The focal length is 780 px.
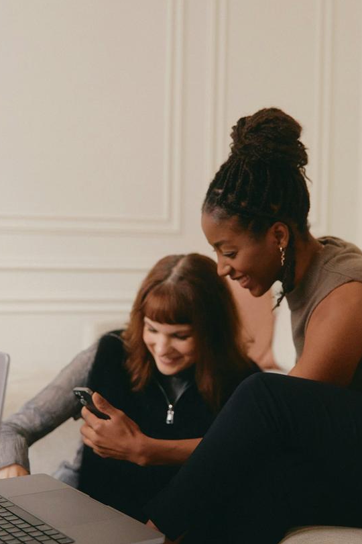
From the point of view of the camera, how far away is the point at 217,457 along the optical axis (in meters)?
1.25

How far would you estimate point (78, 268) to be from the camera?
9.31 ft

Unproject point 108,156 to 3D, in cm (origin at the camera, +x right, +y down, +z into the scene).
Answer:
(-27, -42, 288)

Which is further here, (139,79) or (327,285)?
(139,79)

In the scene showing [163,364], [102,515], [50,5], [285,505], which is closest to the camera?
[102,515]

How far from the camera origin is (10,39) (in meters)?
2.76

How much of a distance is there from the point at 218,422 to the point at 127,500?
415mm

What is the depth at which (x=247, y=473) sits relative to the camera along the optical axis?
1289 millimetres

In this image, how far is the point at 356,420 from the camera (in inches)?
51.4

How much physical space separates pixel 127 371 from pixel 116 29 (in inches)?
61.7

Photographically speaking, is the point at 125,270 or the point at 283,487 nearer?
the point at 283,487

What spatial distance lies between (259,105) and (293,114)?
6.1 inches

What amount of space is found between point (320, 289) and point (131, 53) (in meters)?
1.69

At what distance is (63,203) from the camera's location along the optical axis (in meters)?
2.84

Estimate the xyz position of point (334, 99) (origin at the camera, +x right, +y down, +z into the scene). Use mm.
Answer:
(621, -694, 3151)

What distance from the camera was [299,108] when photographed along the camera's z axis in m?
3.10

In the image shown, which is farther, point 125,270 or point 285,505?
point 125,270

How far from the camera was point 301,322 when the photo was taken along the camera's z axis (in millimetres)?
1553

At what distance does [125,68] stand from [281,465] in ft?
6.21

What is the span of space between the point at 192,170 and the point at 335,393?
5.86 feet

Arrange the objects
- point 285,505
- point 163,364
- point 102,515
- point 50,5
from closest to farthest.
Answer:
point 102,515, point 285,505, point 163,364, point 50,5

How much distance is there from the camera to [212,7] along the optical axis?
2.96 metres

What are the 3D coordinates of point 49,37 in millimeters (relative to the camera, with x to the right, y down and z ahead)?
(-469, -832, 2794)
